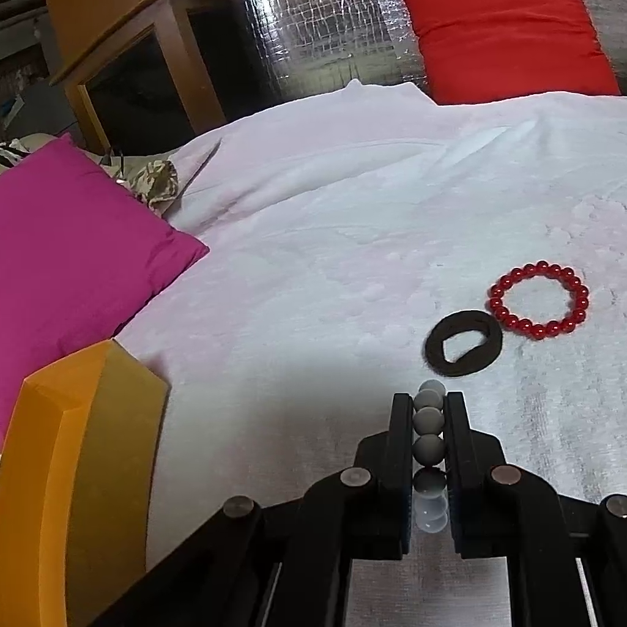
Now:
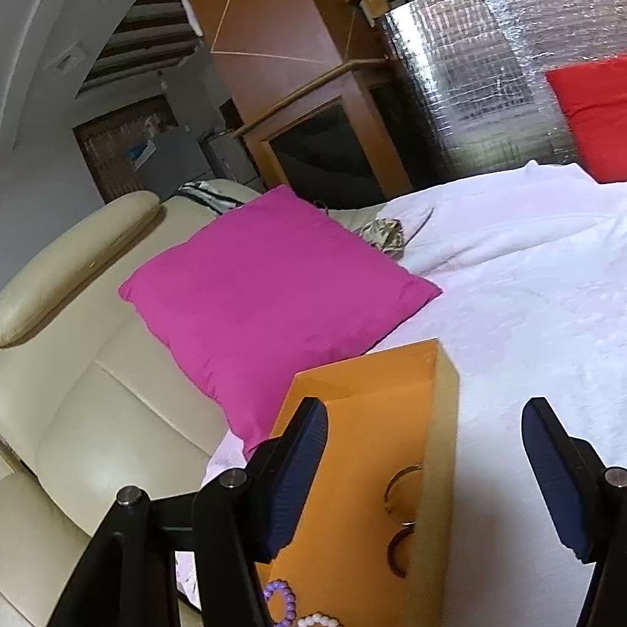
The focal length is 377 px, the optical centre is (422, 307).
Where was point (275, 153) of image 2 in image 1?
[91, 97]
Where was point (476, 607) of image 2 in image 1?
out of view
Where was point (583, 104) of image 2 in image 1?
[441, 22]
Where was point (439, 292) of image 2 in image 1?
[204, 251]
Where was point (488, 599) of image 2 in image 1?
out of view
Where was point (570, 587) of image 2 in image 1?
out of view
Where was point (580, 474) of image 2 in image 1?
on the gripper
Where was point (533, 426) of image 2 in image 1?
on the gripper
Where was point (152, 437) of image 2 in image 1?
out of view
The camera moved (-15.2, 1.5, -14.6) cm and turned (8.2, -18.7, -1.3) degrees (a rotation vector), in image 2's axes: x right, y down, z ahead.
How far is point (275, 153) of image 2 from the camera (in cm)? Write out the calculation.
In image 1: (91, 97)
Lens distortion: too large to triangulate
Estimated depth: about 98.8 cm
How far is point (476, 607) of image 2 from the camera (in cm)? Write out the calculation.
In image 1: out of view, so can't triangulate
Estimated depth: about 21.6 cm
